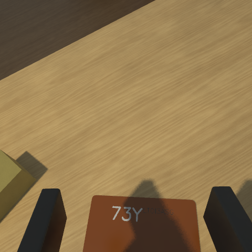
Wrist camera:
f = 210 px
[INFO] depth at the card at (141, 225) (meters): 0.16
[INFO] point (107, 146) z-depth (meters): 0.21
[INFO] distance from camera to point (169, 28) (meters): 0.31
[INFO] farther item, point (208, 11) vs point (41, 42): point (41, 42)
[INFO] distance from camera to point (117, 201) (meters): 0.17
